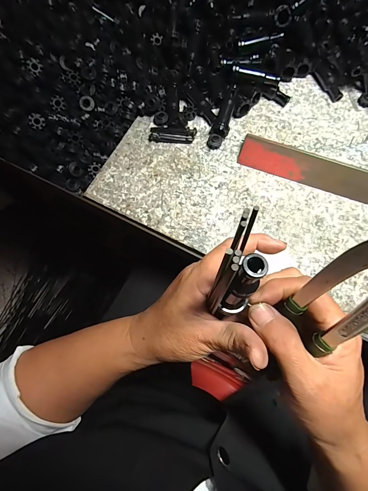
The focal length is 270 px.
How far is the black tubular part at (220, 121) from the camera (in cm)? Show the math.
Opposite edges: (236, 85), (210, 149)
Real span ≈ 9.2 cm
Span in the image = √((236 − 210)² + (149 − 85)²) = 69 px
Distance = focal length × real span ÷ span in the image = 270 × 9.2 ÷ 69 = 36.0 cm
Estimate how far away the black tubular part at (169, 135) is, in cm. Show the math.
Opposite edges: (148, 135), (195, 136)
Real span ≈ 6.3 cm
Span in the image = √((195 − 148)² + (136 − 135)²) = 47 px
Distance = focal length × real span ÷ span in the image = 270 × 6.3 ÷ 47 = 36.2 cm
